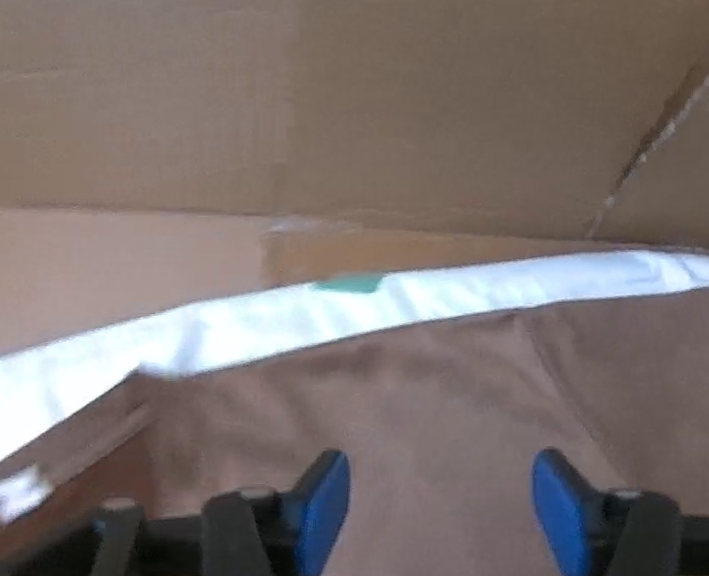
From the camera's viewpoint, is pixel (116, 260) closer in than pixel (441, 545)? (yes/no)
no
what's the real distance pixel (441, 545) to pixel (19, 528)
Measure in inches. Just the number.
7.7
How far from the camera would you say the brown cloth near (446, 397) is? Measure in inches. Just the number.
12.9
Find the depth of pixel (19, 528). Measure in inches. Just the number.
8.1
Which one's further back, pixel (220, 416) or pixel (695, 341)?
pixel (695, 341)
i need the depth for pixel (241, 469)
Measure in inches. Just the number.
11.6
